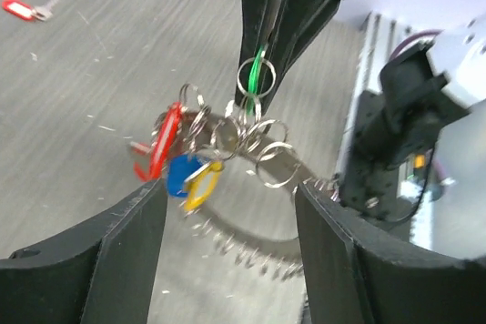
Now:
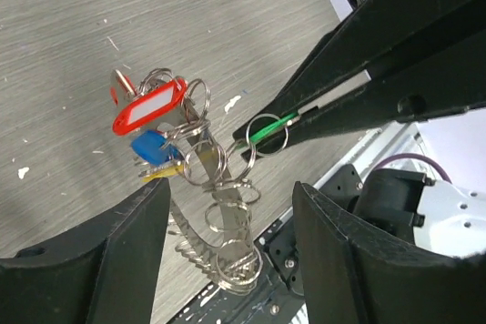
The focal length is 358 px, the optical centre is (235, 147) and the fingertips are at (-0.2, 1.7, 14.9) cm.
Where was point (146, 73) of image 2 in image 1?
[149, 130]
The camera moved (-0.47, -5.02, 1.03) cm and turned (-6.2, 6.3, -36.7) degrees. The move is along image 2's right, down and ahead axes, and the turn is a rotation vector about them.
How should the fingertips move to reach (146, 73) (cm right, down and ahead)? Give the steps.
Match in image 1: (149, 130)
Lens distortion: small
Corrected for the turn = (149, 130) rotated by (6.2, -6.3, 36.7) degrees = (148, 29)
Disparity in y = 29 - 73 = -44 px
Pixels from centre = 29 - 147 = -118 px
Depth = (focal length * move down - pixels from centre * move ahead) / disparity = (358 * (-5.02) - (-118) * 1.03) / (-44) = (-1797.16 - (-121.54)) / (-44) = -1675.62 / (-44) = 38.1 cm
Right of the camera = (x - centre x) * depth / focal length = (146 - 235) * 38.1 / 358 = -9.5 cm
Down from the camera = (y - centre y) * depth / focal length = (73 - 147) * 38.1 / 358 = -7.9 cm
From the fingertips = (right, down, depth) - fingertips = (-9.5, -7.9, 38.1) - (-0.2, 1.7, 14.9) = (-9.3, -9.6, 23.2) cm
Is that point where the fingertips would close? no
